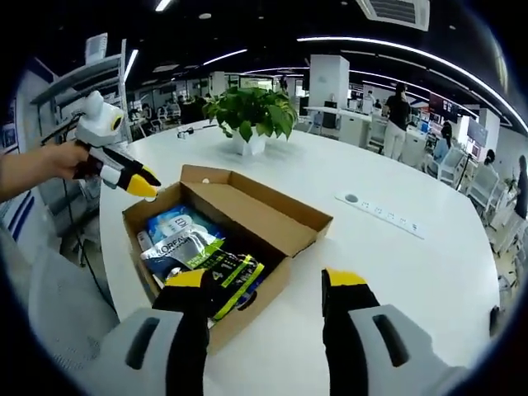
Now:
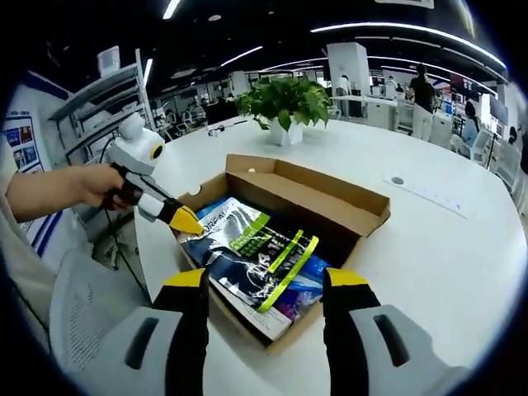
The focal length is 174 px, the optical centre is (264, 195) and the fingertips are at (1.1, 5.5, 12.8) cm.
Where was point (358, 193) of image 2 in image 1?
[303, 211]
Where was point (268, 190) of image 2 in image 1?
[213, 204]
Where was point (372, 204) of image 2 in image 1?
[314, 221]
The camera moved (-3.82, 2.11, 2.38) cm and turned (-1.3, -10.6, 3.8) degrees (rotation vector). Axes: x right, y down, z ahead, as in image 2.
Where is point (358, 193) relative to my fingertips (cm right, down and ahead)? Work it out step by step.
Same point in image 1: (303, 211)
Lens distortion: too large to triangulate
Depth by eye ≈ 30.6 cm
Right of the camera ≈ 18.3 cm
Down from the camera ≈ -0.3 cm
Offset = (right, down, depth) - fingertips = (18.3, -0.3, 30.6) - (1.1, 5.5, 12.8) = (17.2, -5.8, 17.8) cm
Between the fingers? no
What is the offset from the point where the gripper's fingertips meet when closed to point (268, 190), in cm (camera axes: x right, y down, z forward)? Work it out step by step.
Same point in image 1: (213, 204)
Lens distortion: too large to triangulate
Depth by eye ≈ 27.5 cm
Right of the camera = (x - centre x) · depth / focal length = (268 - 264) · 27.5 / 174 = 0.6 cm
Down from the camera = (y - centre y) · depth / focal length = (190 - 195) · 27.5 / 174 = -0.8 cm
Offset = (right, down, depth) - fingertips = (0.6, -0.8, 27.5) - (1.1, 5.5, 12.8) = (-0.5, -6.3, 14.7) cm
Between the fingers? no
